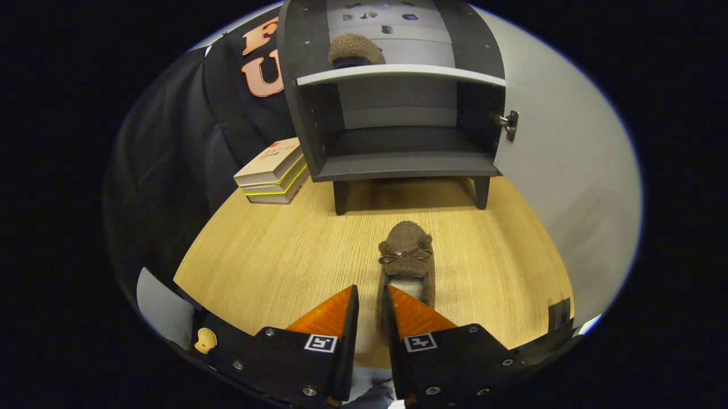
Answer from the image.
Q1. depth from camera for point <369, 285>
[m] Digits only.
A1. 0.269

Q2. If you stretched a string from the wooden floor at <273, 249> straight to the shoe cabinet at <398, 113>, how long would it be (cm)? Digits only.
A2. 50.8

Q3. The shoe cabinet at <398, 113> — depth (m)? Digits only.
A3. 0.456

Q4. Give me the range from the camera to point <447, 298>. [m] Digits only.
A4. 0.234

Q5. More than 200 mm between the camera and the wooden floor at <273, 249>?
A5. Yes

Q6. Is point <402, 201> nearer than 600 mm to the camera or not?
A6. Yes

